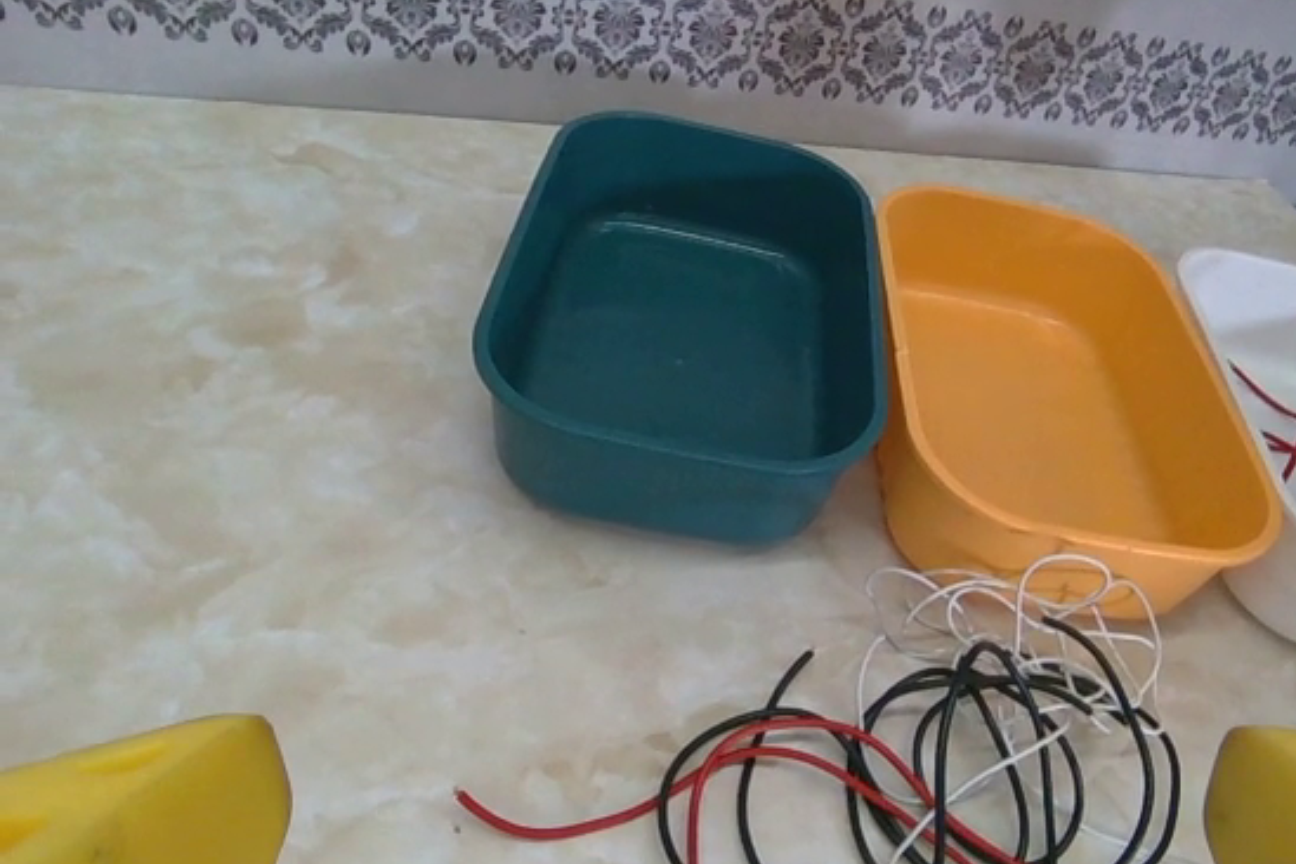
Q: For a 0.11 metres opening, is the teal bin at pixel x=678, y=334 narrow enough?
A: No
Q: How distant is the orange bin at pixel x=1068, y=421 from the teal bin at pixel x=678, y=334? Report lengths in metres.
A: Approximately 0.210 metres.
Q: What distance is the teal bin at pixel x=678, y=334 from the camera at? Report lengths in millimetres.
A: Close to 474 millimetres.
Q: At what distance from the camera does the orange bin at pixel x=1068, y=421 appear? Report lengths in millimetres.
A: Roughly 490 millimetres from the viewpoint.
